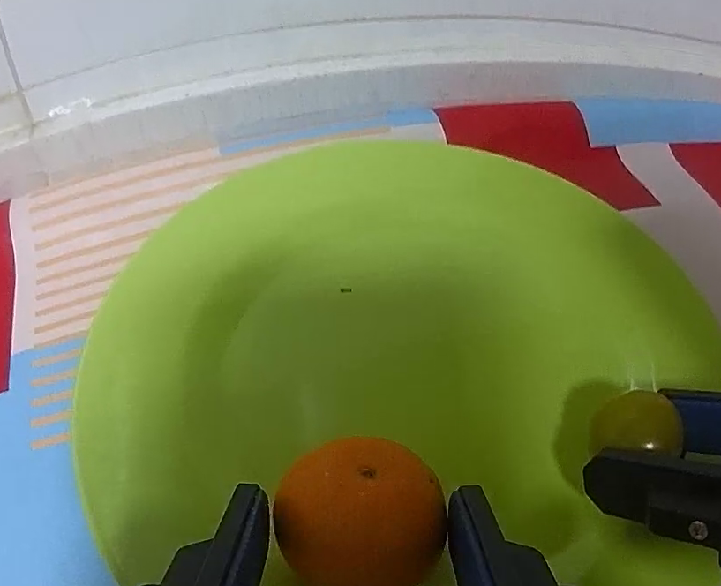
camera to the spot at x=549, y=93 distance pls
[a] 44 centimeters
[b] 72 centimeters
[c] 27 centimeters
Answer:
c
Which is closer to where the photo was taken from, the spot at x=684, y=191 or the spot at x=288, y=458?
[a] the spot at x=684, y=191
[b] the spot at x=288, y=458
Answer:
b
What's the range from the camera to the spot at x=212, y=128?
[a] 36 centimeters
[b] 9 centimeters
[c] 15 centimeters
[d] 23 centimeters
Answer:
d
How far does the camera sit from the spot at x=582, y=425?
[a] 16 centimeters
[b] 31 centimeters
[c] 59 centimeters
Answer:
a
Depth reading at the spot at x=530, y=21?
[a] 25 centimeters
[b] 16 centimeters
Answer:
a
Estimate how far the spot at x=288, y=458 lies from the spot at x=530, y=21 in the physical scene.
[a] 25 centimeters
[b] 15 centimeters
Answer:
a
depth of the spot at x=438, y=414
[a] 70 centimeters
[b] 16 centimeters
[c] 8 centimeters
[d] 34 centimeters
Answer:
b
